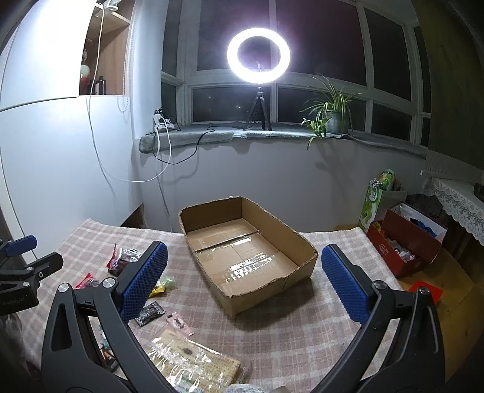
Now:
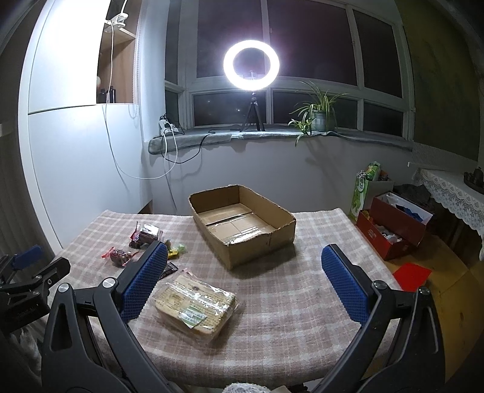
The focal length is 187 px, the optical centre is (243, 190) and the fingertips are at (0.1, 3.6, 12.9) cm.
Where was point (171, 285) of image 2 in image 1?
[155, 345]
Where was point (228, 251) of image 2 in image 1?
[230, 300]
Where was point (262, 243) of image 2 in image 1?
[275, 288]
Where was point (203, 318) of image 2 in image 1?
[199, 392]
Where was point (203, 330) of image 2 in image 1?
out of view
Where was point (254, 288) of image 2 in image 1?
[264, 345]
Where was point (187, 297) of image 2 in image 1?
[176, 363]
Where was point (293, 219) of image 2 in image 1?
[313, 251]
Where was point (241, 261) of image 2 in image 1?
[247, 308]
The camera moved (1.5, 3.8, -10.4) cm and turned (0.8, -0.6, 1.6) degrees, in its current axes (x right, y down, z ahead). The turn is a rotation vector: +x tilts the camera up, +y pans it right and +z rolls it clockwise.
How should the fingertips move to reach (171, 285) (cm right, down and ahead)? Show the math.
Match in image 1: (155, 345)
Lens distortion: too large to triangulate
Depth ~ 24.5 cm
Right of the camera ~ -11.1 cm
Down from the camera ~ 14.5 cm
Offset = (right, down, depth) - fingertips = (-11.1, 14.5, 24.5) - (0.1, 3.6, 12.9) = (-11.2, 10.9, 11.6) cm
Between the fingers? no
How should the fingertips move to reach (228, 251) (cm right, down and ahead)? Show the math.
Match in image 1: (230, 300)
Lens distortion: too large to triangulate
Depth ~ 29.9 cm
Right of the camera ~ -2.5 cm
Down from the camera ~ 10.1 cm
Offset = (right, down, depth) - fingertips = (-2.5, 10.1, 29.9) - (0.1, 3.6, 12.9) = (-2.6, 6.5, 17.0) cm
Between the fingers? no
